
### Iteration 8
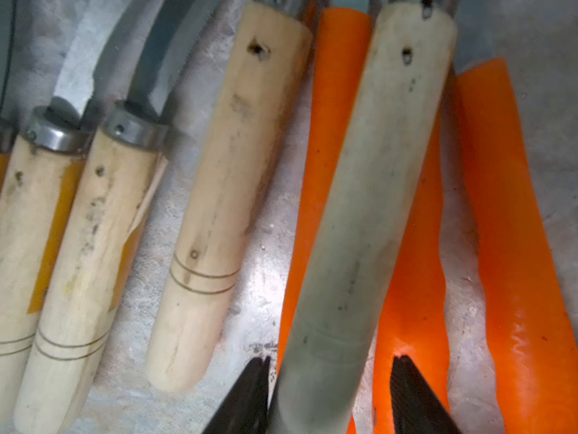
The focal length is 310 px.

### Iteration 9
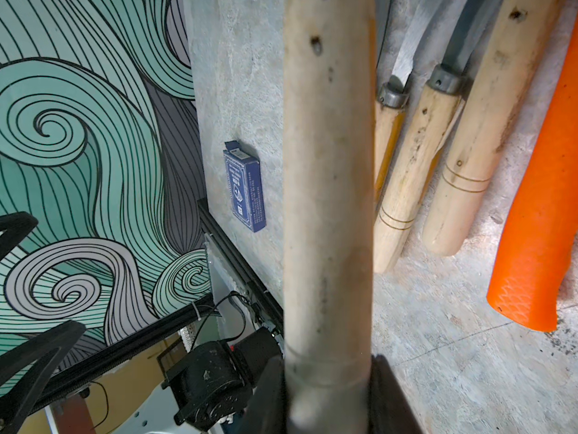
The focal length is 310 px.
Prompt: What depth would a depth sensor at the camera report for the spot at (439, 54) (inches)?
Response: 6 inches.

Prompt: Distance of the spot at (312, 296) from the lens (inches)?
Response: 3 inches.

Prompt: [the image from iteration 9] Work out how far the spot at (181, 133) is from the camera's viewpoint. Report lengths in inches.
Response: 22 inches.

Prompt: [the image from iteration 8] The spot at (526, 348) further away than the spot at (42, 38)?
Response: No.

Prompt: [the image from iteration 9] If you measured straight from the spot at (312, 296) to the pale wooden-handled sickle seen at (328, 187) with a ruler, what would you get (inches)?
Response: 1 inch.

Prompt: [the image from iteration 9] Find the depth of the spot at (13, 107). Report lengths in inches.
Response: 17 inches.

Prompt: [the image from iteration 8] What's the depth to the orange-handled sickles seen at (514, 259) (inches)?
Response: 4 inches.

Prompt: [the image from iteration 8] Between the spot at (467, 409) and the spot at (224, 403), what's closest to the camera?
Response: The spot at (224, 403).

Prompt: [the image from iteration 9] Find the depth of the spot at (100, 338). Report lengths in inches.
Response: 28 inches.

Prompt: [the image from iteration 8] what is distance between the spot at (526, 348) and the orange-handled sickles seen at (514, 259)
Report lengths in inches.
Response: 1 inch.

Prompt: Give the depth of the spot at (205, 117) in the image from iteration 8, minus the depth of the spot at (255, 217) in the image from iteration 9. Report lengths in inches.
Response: -11 inches.

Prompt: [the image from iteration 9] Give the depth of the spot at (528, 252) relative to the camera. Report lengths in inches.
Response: 5 inches.

